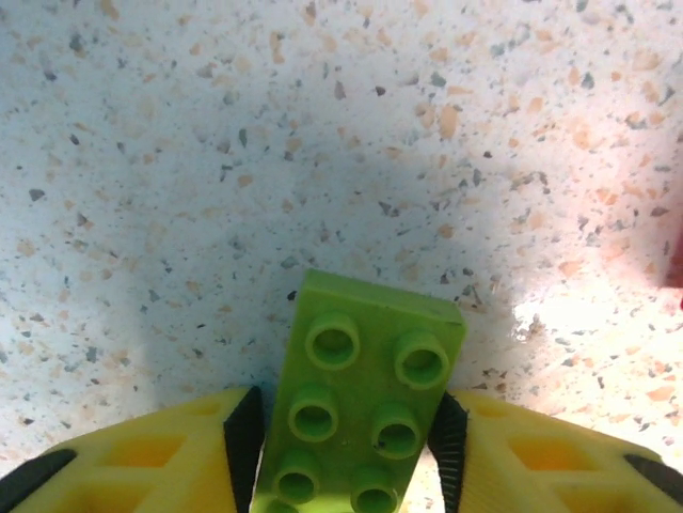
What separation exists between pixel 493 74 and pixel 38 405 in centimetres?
11.7

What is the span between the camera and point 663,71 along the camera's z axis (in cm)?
7.0

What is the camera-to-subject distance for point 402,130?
0.074 meters

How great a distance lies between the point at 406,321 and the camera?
0.074 meters

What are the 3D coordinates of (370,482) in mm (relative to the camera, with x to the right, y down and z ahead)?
(6, 44, 81)

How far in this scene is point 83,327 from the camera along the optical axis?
87 millimetres

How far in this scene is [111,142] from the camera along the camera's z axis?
0.247 feet

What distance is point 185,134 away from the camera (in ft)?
0.245

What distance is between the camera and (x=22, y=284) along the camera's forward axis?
84 millimetres

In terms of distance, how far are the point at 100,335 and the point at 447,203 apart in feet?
0.251

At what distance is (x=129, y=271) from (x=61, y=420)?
42 mm

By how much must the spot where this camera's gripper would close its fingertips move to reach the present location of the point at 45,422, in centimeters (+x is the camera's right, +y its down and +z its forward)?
(-7.0, 0.4, 0.2)

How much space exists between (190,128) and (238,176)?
1.2 centimetres

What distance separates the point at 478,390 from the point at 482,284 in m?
0.025

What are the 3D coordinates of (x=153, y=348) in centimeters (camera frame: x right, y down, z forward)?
(-4.0, 2.0, 8.8)

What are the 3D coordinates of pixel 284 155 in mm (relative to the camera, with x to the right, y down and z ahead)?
(-10, -18, 76)

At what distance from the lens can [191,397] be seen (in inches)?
3.62

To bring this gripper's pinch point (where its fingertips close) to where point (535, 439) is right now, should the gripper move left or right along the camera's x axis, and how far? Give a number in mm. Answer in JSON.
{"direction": "right", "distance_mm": 31}

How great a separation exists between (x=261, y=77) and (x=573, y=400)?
0.092 m

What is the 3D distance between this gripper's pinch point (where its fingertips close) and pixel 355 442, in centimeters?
1.2

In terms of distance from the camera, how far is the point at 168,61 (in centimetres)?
7.1
